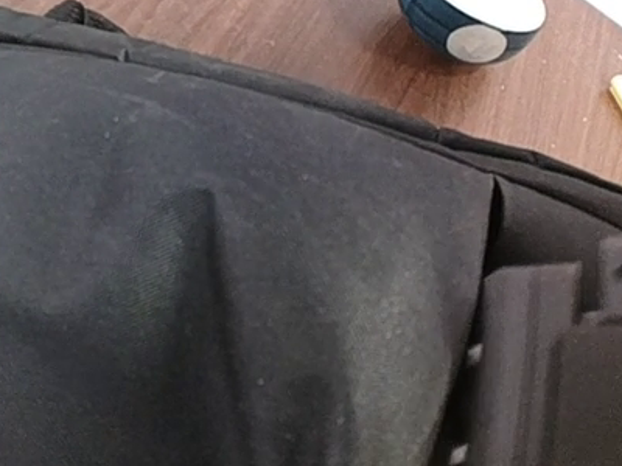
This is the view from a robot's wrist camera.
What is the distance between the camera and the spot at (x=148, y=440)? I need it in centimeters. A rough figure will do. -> Maybe 14 centimeters.
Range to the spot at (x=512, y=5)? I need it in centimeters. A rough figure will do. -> The camera is 34 centimeters from the spot at (x=512, y=5).
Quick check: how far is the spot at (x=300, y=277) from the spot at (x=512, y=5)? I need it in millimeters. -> About 314 millimeters.
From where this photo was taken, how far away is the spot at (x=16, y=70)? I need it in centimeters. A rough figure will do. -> Its depth is about 18 centimeters.
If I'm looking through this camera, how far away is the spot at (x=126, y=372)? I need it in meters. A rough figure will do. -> 0.14 meters.
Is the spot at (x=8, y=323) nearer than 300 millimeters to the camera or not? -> Yes
